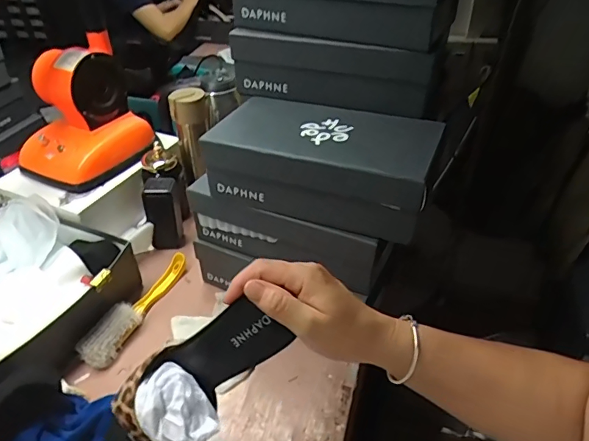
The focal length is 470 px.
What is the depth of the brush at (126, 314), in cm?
76.3
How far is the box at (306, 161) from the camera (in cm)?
65.2
